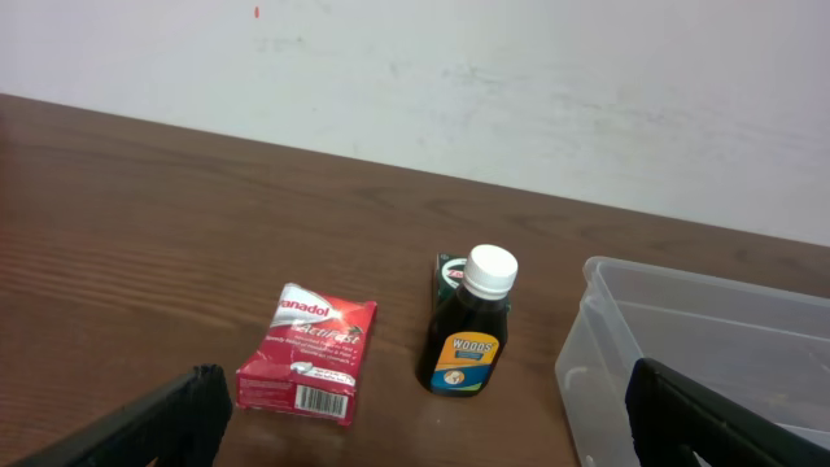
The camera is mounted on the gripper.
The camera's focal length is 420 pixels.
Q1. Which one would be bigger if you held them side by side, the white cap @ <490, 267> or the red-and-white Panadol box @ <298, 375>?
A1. The red-and-white Panadol box.

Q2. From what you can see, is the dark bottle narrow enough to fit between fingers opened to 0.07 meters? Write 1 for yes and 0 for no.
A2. 1

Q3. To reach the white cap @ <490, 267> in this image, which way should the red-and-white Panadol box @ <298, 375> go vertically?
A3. Up.

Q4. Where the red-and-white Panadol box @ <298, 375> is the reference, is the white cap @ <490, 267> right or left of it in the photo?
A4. Right.

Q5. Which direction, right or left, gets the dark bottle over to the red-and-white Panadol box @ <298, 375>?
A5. Left.

